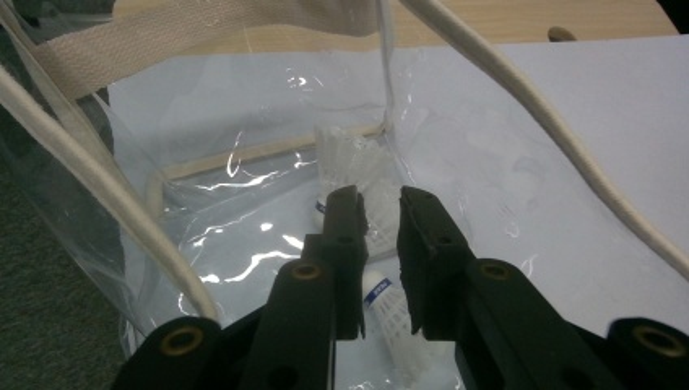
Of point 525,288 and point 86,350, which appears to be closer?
point 525,288

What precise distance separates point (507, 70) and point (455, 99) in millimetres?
266

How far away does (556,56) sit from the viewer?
1.442 feet

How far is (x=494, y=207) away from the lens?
33.8 centimetres

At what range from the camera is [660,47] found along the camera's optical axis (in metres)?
0.500

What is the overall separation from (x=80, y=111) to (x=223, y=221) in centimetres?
12.6

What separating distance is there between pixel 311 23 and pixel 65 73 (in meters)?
0.127

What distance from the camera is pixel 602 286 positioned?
336 mm

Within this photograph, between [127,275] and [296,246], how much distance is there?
4.73 inches

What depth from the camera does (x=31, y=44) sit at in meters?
0.146

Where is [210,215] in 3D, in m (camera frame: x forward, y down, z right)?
(0.271, 0.016, -0.103)

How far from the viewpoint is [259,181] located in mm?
289

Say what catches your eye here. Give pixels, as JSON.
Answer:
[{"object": "blue band", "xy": [377, 291]}]

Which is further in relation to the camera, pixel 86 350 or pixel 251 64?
pixel 86 350

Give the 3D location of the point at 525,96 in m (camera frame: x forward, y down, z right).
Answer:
(0.120, -0.033, 0.062)

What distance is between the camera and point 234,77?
31.7 cm

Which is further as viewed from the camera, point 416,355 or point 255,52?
point 255,52

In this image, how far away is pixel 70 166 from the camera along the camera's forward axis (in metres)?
0.092
